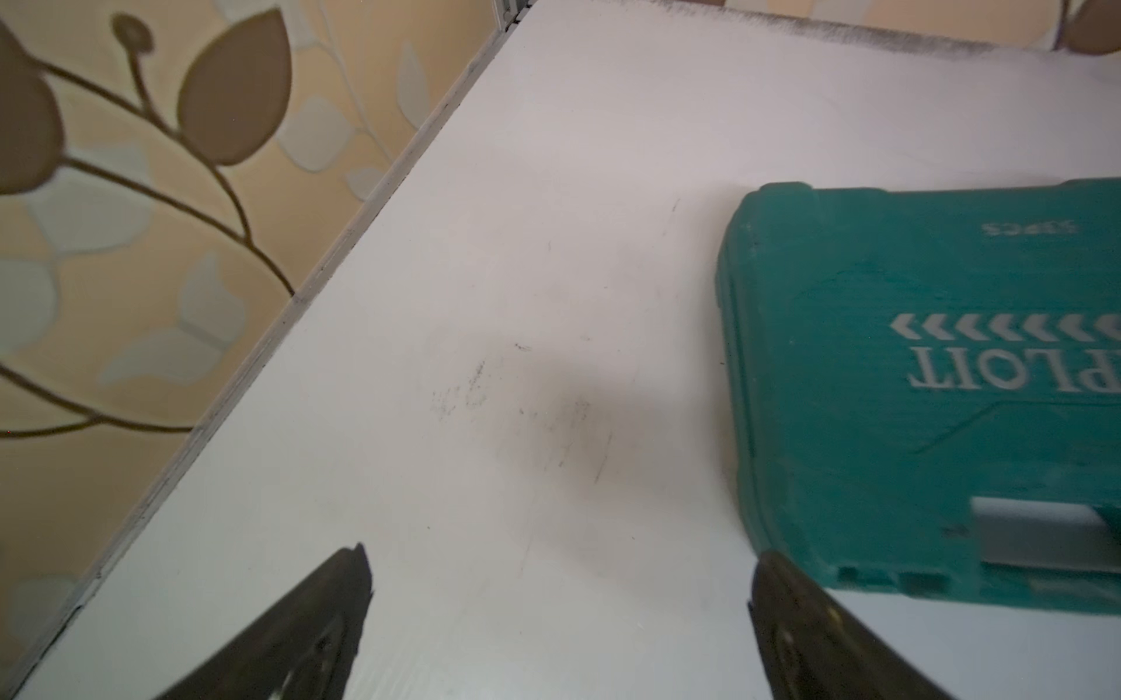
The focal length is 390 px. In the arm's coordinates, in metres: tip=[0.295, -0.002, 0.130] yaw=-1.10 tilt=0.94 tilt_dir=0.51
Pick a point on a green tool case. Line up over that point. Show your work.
Green tool case: at (922, 389)
Spot straight below the gripper: (574, 563)
Gap right in the picture ~ 0.156 m
Gap up in the picture ~ 0.063 m
Picture right, in the arm's axes = (cos(yaw), sin(yaw)) = (cos(-1.10), sin(-1.10)) = (0.454, -0.891)
Picture up, in the arm's axes = (-sin(yaw), cos(yaw)) = (0.891, 0.454)
Move = gap right * picture right + gap up * picture up = 0.156 * (0.454, -0.891) + 0.063 * (0.891, 0.454) = (0.127, -0.110) m
Target = tip + move = (0.295, -0.002) + (0.127, -0.110) = (0.422, -0.112) m
Distance to move = sqrt(0.127**2 + (-0.110)**2) = 0.168 m
Lined up already (within 0.02 m)? 0.168 >= 0.02, so no
